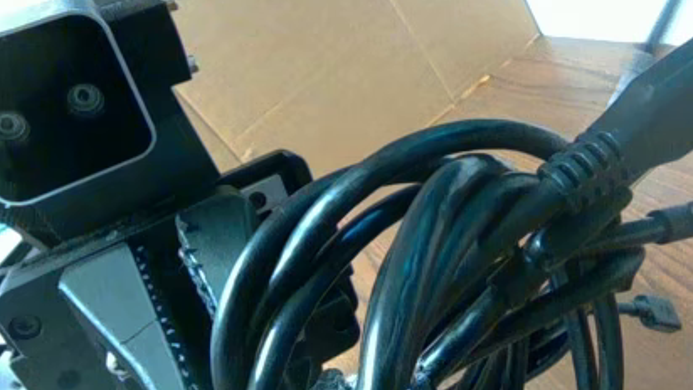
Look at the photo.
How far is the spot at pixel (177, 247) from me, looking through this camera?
0.149 m

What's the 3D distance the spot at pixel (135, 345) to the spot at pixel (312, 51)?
0.890 m

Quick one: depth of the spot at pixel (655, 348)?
0.481 m

